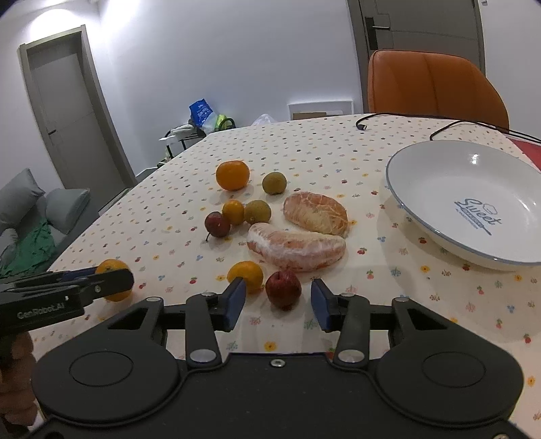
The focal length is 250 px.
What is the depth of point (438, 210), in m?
0.206
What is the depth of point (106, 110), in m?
2.018
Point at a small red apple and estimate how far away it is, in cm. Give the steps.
Location: (282, 287)
Opposite edges: (272, 303), (294, 274)
Apparent size = √((294 − 272)² + (303 − 274)²) = 36 px
Actual size ≈ 2.5 cm
Distance = focal length × actual size / apparent size = 250 × 2.5 / 36 = 17.4 cm
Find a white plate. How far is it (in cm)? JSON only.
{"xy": [476, 199], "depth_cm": 20.5}
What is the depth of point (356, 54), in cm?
130.7
